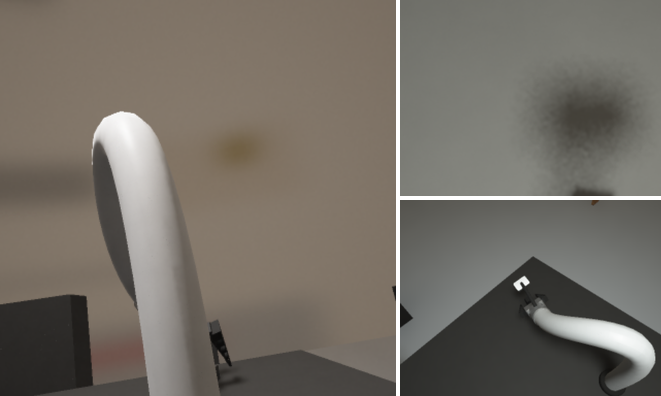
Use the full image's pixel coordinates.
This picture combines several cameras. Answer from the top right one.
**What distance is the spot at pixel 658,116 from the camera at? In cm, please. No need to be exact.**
16 centimeters.

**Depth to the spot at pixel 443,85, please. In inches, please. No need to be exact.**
It's 7 inches away.

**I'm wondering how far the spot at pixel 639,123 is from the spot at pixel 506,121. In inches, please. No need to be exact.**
Somewhere around 4 inches.

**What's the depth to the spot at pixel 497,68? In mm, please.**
It's 183 millimeters away.

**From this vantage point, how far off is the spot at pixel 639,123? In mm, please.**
I'd say 159 millimeters.

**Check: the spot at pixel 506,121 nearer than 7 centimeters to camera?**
No

